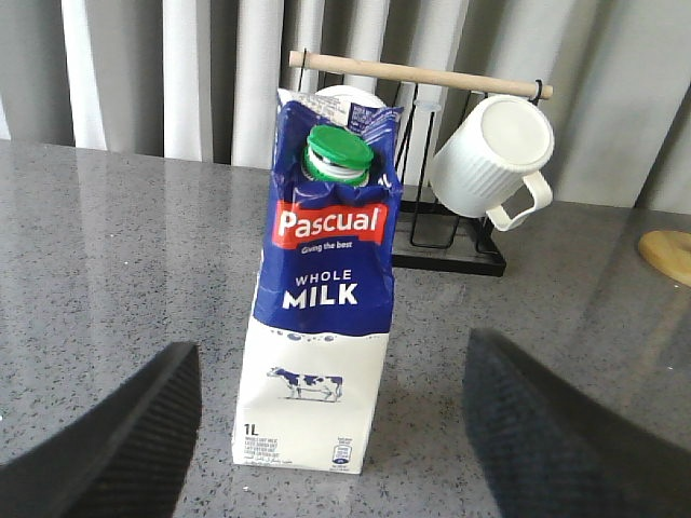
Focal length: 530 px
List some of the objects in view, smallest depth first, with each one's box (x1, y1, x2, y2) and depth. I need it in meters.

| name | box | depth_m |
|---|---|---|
| blue white milk carton | [232, 101, 402, 474] | 0.245 |
| white mug | [429, 95, 554, 231] | 0.439 |
| black dish rack | [289, 50, 552, 277] | 0.571 |

